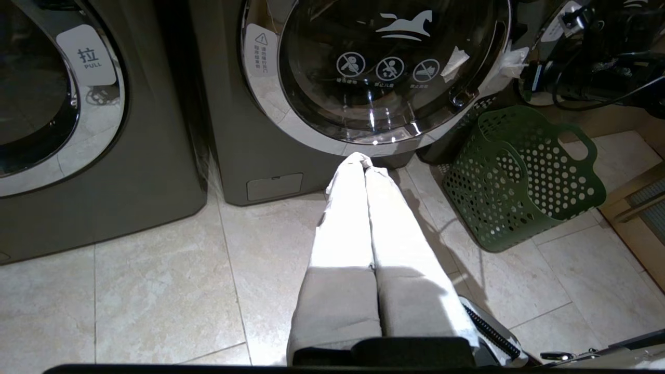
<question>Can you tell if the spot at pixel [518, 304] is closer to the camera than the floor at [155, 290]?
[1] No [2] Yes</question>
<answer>[1]</answer>
